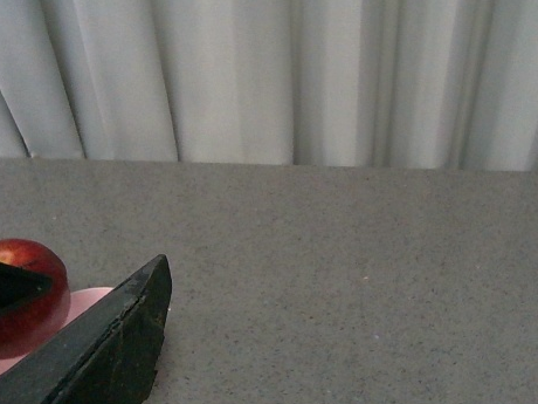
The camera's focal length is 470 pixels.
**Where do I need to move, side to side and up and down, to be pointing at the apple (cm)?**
left: 21; down: 19

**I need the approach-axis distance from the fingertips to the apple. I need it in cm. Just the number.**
14

